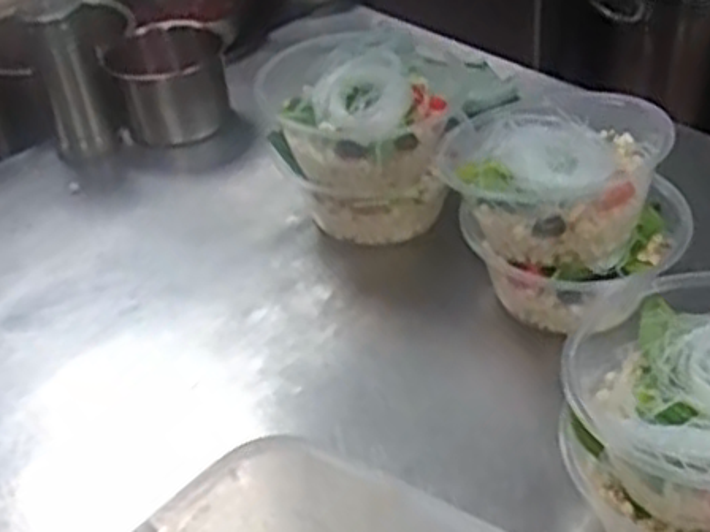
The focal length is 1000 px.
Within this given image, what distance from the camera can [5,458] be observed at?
679 mm

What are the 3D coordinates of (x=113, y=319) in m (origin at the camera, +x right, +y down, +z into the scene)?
(-0.186, 0.041, 0.780)

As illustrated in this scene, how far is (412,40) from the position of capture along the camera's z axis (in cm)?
103.5

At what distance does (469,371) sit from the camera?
727 mm

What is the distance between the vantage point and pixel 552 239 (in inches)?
27.40

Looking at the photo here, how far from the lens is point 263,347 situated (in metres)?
0.738

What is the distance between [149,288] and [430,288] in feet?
0.740

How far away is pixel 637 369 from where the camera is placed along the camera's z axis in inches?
21.90

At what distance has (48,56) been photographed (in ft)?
3.007

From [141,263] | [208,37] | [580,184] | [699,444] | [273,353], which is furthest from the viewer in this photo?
[208,37]

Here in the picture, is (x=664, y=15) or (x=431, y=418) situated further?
(x=664, y=15)

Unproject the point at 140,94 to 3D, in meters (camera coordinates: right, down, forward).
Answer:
(-0.201, -0.161, 0.945)

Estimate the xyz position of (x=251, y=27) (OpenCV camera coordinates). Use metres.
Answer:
(-0.115, -0.265, 1.119)

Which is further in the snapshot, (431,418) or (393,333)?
(393,333)

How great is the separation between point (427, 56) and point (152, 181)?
307mm

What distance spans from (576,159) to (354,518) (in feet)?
1.014

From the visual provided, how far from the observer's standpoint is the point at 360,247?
0.869 metres

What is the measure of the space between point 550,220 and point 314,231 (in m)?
0.247

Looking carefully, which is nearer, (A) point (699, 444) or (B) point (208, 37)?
(A) point (699, 444)

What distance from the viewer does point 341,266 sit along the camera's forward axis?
0.840 meters

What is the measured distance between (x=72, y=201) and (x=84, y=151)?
0.292 feet

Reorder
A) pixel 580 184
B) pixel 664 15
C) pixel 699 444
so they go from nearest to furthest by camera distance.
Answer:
pixel 699 444, pixel 580 184, pixel 664 15

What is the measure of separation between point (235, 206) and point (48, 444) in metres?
0.271
